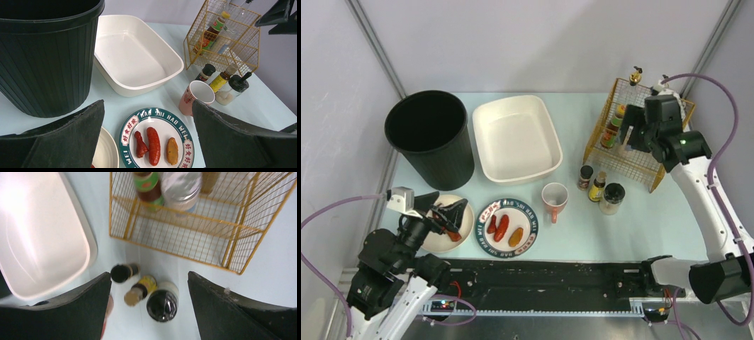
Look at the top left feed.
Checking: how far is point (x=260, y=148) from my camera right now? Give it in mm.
around 58 mm
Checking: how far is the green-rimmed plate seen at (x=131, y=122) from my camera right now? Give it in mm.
around 404 mm
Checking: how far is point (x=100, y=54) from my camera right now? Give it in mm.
around 553 mm
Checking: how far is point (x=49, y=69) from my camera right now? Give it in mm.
around 242 mm
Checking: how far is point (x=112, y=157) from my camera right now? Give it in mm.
around 338 mm
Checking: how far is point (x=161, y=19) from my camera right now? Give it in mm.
around 838 mm
